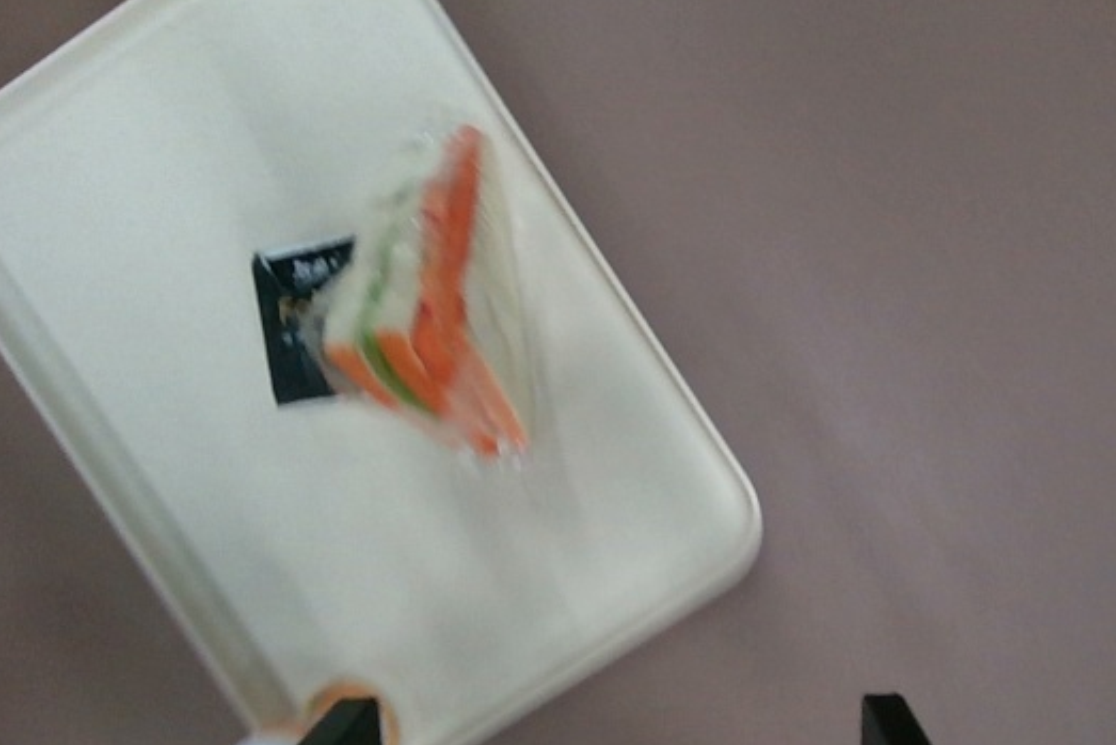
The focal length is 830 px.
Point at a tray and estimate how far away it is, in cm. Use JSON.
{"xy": [180, 184], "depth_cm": 39.6}
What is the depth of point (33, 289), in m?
0.400
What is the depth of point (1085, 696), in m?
0.393
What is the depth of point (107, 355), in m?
0.400
